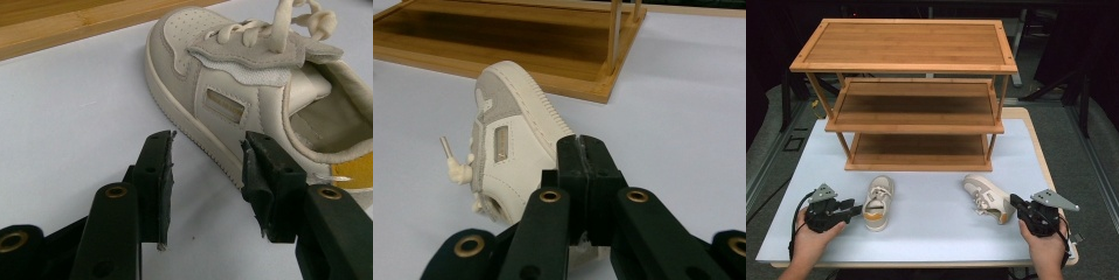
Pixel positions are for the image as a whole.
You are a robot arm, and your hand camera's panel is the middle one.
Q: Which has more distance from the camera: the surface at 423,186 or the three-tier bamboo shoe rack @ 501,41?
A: The three-tier bamboo shoe rack @ 501,41 is the farther one.
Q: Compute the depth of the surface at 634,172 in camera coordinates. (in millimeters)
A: The camera is 199 mm from the surface at 634,172.
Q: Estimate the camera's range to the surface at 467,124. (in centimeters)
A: About 25.0 cm from the camera.
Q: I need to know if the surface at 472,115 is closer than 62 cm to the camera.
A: yes
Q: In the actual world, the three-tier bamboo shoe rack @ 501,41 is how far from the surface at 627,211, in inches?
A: Best guess: 13.6 in.
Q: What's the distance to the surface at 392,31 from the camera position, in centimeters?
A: Approximately 40.8 cm.
